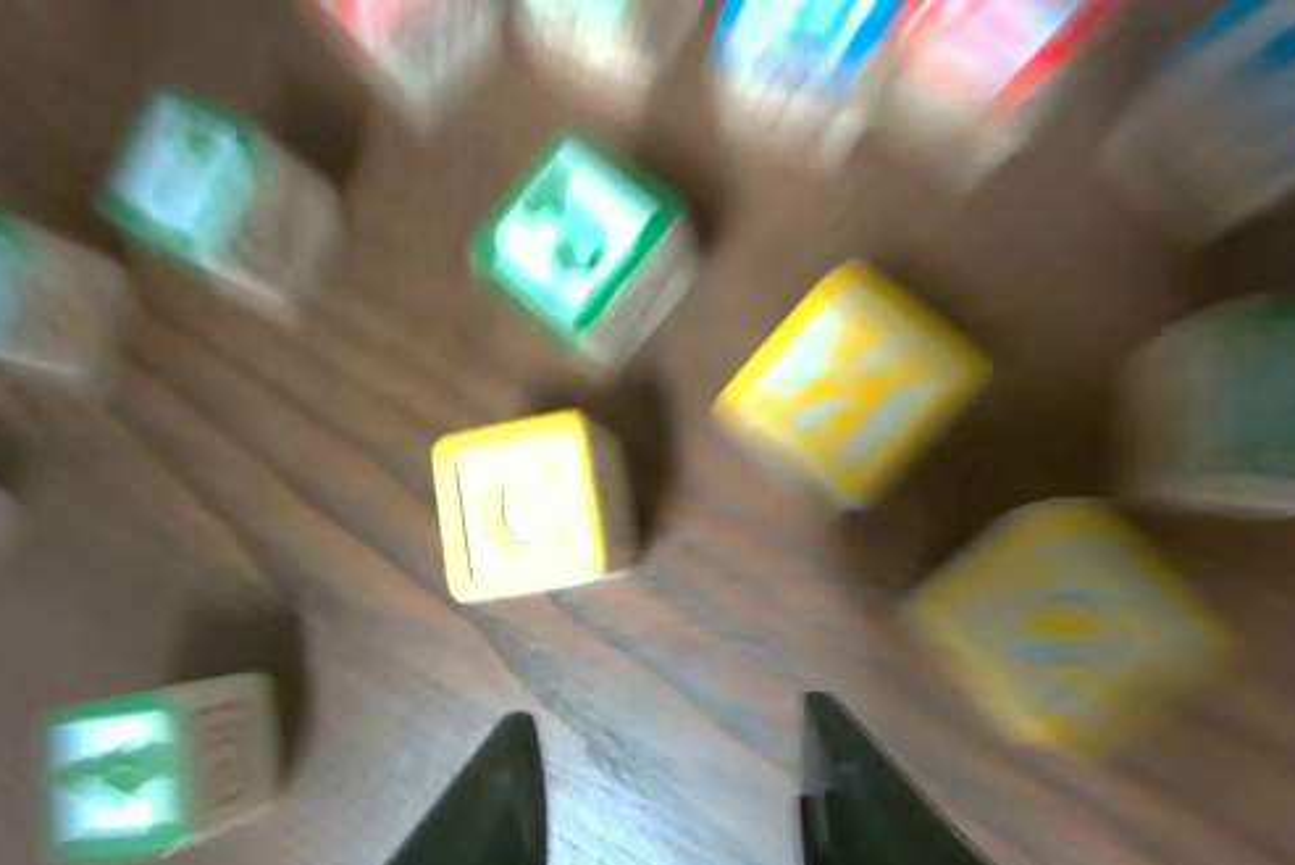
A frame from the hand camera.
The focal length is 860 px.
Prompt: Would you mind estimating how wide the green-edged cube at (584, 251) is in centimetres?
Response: For the green-edged cube at (584, 251), the width is 3.9 centimetres.

